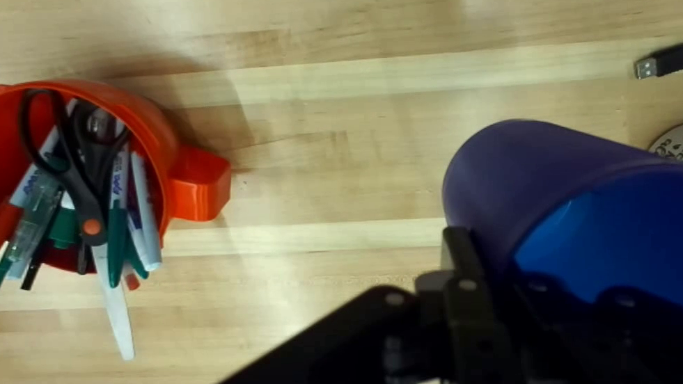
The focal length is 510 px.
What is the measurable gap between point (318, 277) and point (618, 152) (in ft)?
1.108

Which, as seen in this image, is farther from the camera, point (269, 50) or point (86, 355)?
point (86, 355)

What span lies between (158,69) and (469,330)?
368 millimetres

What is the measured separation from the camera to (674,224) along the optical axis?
0.565 ft

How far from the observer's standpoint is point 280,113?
0.404 meters

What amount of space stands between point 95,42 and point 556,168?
0.373 metres

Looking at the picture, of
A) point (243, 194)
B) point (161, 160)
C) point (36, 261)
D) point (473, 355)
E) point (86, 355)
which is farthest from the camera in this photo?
point (86, 355)

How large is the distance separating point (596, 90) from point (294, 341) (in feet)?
1.119

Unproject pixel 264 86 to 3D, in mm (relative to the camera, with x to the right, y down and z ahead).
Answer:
(-58, -80, 398)

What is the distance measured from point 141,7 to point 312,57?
0.128 metres

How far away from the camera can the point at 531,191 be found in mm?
142

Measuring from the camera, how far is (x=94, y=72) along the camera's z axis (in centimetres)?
41.3

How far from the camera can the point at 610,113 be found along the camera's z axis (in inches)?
14.45

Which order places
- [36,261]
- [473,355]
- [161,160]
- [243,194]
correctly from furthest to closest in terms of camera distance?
[243,194]
[36,261]
[161,160]
[473,355]

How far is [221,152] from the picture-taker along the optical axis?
42.3cm

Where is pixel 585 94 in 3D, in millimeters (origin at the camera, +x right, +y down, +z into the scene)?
(180, -72, 365)

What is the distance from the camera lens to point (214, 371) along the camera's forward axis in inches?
20.15

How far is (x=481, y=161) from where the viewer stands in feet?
0.608

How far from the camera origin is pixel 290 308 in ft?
1.544

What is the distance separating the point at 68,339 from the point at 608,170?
53.9 cm

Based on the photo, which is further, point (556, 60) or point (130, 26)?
point (130, 26)

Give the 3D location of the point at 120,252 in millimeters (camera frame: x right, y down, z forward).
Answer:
(-149, 41, 358)

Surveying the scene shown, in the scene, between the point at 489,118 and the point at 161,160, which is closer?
the point at 161,160
